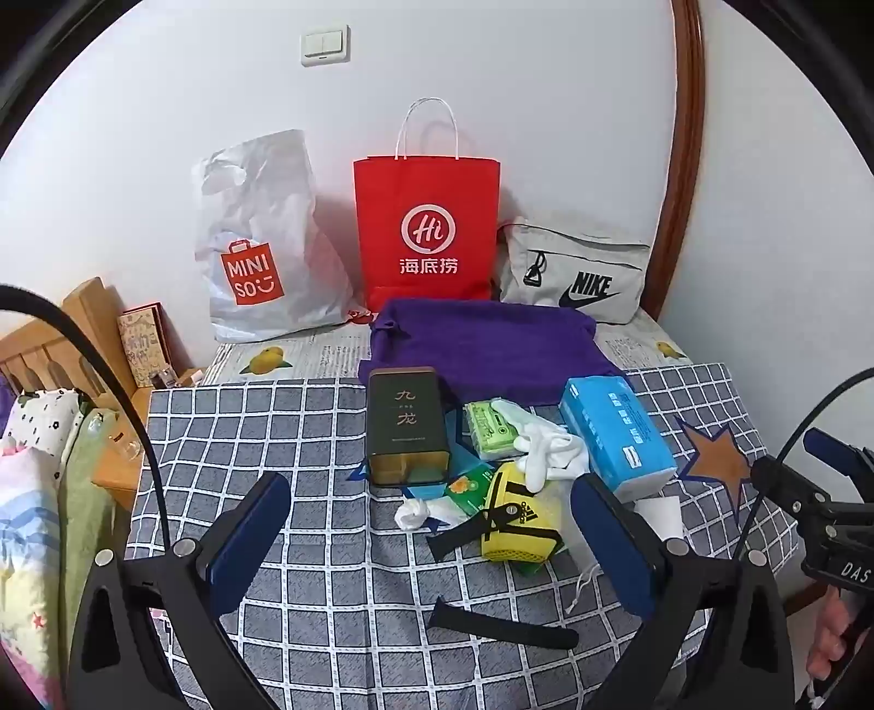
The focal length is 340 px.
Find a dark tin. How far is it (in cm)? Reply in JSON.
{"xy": [404, 431], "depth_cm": 31.6}
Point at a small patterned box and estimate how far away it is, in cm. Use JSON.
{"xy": [142, 341], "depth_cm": 61.5}
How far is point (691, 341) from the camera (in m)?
0.66
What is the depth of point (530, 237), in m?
0.54
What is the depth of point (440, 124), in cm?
49.1
